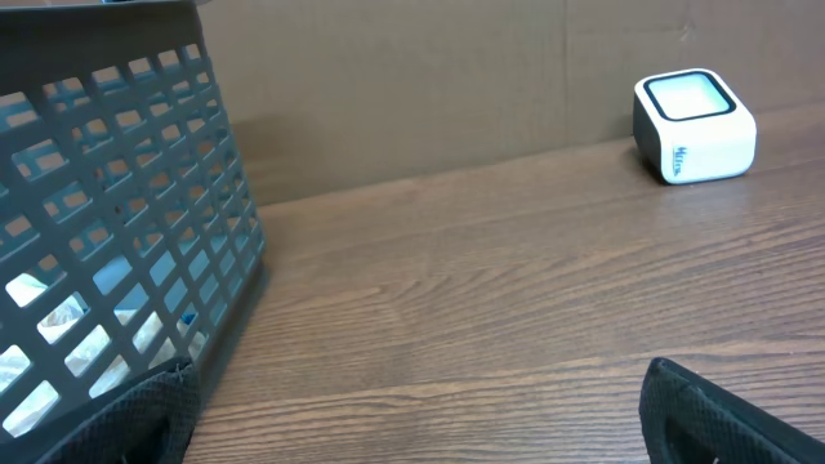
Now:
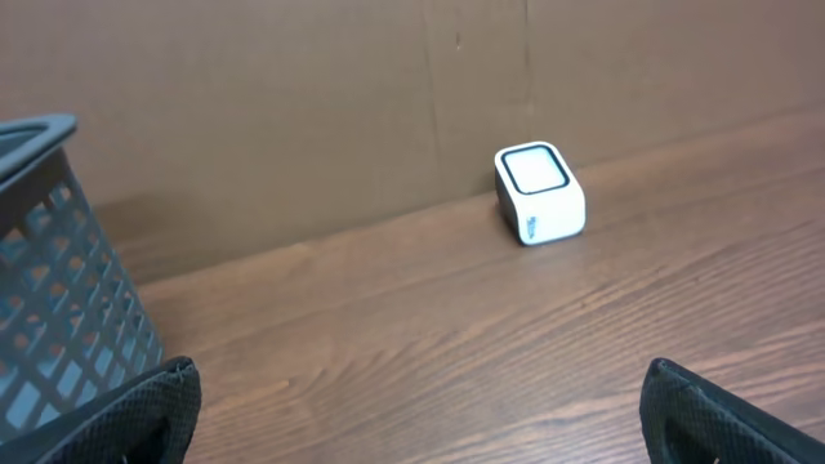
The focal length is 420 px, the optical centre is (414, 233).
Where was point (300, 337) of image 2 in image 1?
[397, 252]
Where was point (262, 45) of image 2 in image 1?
out of view
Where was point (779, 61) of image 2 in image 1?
out of view
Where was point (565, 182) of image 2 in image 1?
[729, 108]
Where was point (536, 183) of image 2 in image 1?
[689, 111]
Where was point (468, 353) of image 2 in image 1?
[588, 279]
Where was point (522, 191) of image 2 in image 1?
[670, 117]
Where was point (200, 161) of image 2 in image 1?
[320, 84]
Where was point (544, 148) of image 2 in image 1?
[702, 75]
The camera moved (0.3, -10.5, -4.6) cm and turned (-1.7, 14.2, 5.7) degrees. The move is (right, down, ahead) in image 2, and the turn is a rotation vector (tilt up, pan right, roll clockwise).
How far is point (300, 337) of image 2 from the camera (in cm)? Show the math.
Same point in image 1: (397, 252)
Lens distortion: small
Corrected for the turn = (397, 252) rotated by (1.7, -14.2, -5.7) degrees = (291, 247)
Disparity in y = 247 - 337 = -90 px
Pixels from centre = 247 - 233 = 14 px
Depth = (focal length × move down - pixels from centre × move ahead) / disparity = (420 × (-10.5) - 14 × (-4.6)) / (-90) = (-4410 - (-64.4)) / (-90) = -4345.6 / (-90) = 48.3 cm
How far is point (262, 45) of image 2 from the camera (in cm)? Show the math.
Same point in image 1: out of view, so can't triangulate
Depth by eye ≈ 51.2 cm
